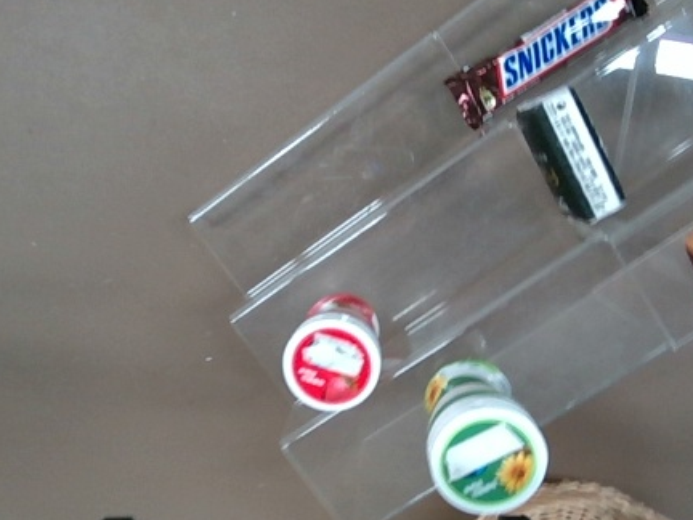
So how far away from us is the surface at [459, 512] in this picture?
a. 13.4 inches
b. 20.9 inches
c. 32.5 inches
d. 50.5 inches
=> b.
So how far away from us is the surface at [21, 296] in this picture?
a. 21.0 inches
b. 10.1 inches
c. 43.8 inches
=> a.
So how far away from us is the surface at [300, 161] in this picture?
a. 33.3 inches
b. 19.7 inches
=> b.
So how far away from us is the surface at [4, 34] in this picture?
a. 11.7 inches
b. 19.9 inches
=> b.
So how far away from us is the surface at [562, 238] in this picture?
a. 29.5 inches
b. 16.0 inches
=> b.
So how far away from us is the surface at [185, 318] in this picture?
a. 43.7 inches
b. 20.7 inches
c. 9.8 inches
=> b.
